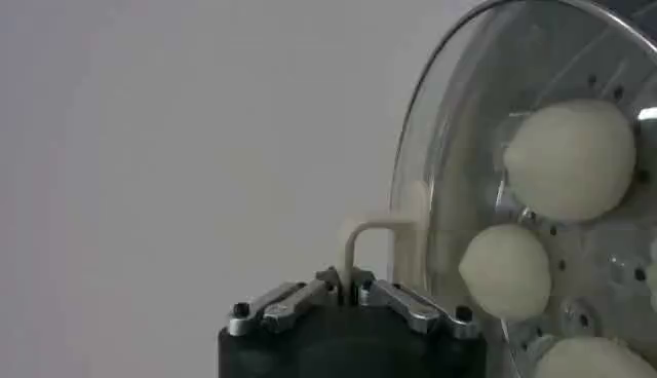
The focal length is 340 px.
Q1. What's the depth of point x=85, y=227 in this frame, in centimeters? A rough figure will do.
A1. ~46 centimeters

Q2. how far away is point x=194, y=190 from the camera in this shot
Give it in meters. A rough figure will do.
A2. ~0.46 meters

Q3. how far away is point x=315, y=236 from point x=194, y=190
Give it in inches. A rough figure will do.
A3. ~7 inches

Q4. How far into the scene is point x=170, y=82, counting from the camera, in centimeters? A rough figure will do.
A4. ~44 centimeters

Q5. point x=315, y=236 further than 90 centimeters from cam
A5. no

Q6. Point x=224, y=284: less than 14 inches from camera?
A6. no

